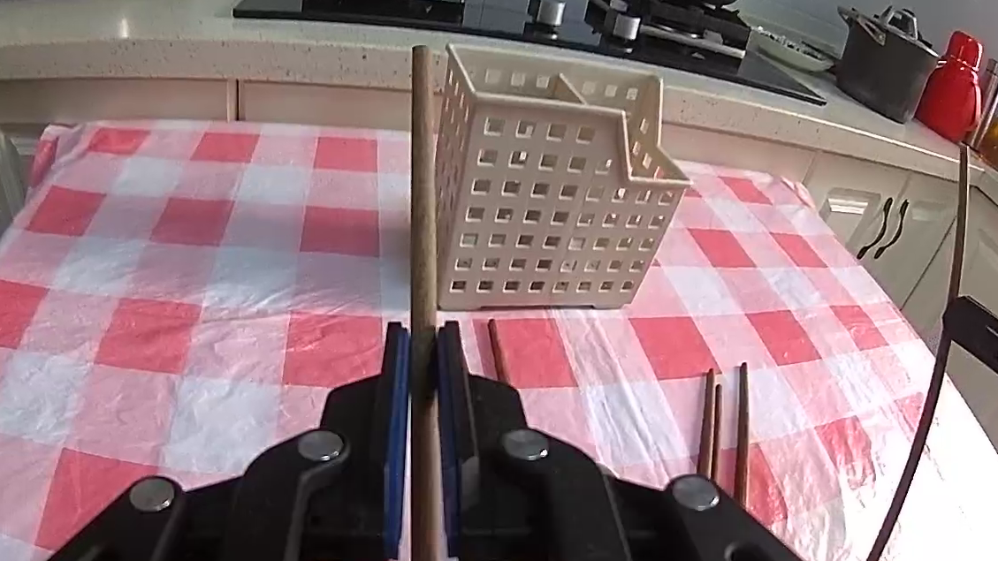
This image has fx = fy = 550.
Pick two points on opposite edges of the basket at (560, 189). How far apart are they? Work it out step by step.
Actual size ≈ 16.3 cm
Edge pixels: (561, 60), (561, 307)
Size in the image = 307 − 60 = 247 px
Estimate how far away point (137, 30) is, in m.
0.465
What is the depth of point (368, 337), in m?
0.318
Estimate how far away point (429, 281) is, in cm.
14.0
